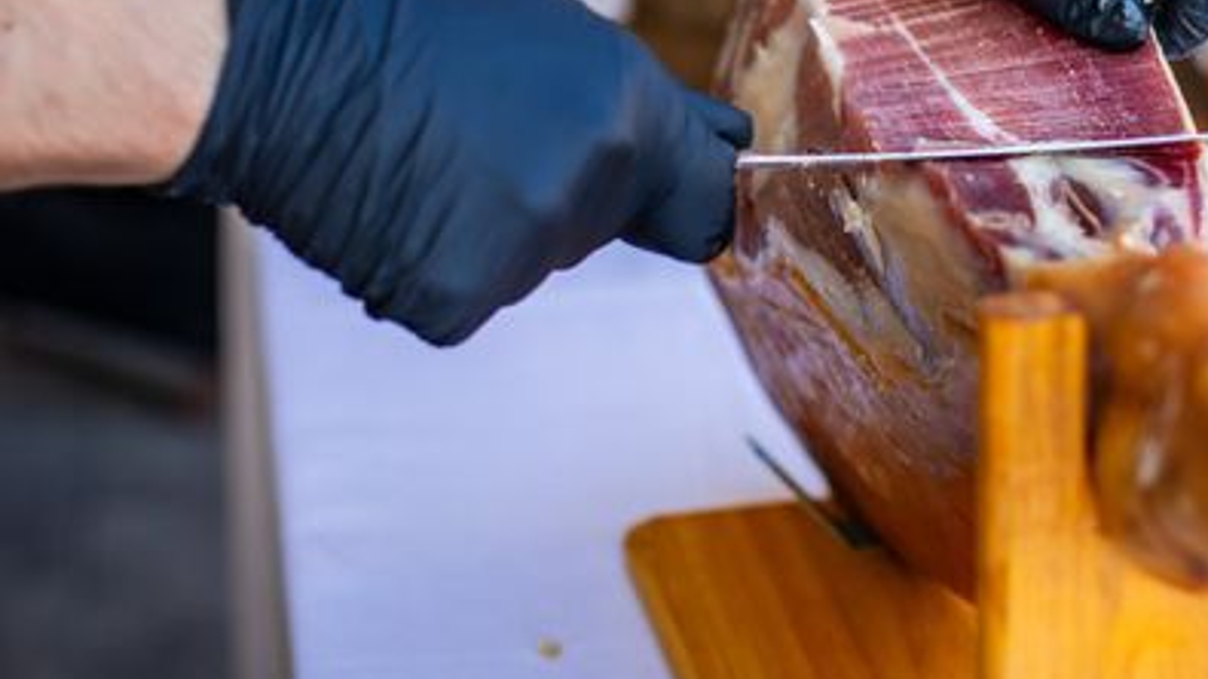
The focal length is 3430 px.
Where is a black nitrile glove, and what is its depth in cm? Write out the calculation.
Location: (448, 129)
Edges: (221, 74), (729, 197)
Size in pixels = sqrt((729 - 221)**2 + (197 - 74)**2) = 523 px
True size ~ 15.6 cm
Depth = focal length * true size / size in pixels = 3430 * 15.6 / 523 = 102.3 cm
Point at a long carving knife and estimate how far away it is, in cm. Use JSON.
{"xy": [1139, 145], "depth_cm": 109.7}
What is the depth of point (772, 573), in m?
1.252
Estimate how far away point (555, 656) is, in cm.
124.4
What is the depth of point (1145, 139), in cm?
109.1
